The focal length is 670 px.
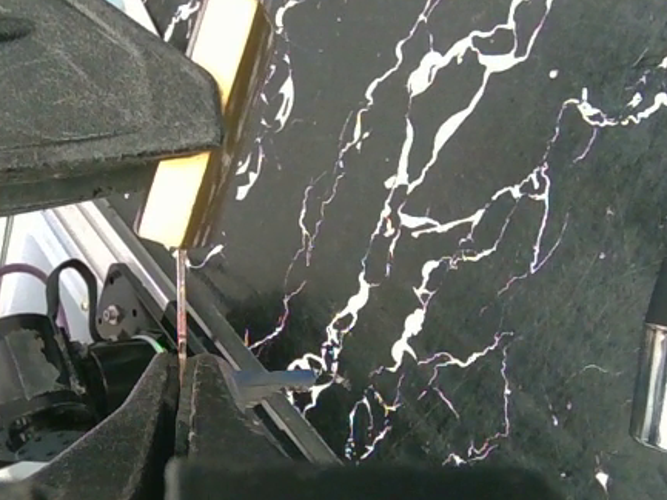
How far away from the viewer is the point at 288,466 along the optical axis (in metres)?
0.034

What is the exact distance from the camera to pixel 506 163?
0.284 meters

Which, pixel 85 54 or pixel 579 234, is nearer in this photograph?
pixel 85 54

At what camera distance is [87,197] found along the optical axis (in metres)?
0.174

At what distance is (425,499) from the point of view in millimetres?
33

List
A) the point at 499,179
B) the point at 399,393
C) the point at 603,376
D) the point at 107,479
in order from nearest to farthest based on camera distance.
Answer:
the point at 107,479
the point at 603,376
the point at 499,179
the point at 399,393

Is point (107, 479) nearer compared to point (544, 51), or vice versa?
point (107, 479)

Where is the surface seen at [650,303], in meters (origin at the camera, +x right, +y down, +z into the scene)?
(0.100, 0.018, 0.233)

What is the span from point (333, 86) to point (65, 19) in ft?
0.812

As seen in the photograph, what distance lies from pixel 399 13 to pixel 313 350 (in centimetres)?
17.1

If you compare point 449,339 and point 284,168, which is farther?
point 284,168

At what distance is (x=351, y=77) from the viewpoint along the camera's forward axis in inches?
13.28

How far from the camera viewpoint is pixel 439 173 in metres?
0.305

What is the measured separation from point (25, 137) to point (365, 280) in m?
0.242

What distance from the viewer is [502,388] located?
11.29 inches

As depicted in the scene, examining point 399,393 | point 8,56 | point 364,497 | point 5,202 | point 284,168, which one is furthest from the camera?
point 284,168

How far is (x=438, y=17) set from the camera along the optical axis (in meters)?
0.304

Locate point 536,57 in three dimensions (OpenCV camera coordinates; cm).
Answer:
(7.6, -7.3, 27.5)

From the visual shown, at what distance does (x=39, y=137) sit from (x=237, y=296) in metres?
0.302

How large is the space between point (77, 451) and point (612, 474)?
8.95 inches

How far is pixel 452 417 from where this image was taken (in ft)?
0.996

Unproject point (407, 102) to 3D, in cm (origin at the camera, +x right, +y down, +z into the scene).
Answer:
(3.2, -6.6, 31.5)

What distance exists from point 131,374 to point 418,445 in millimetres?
188
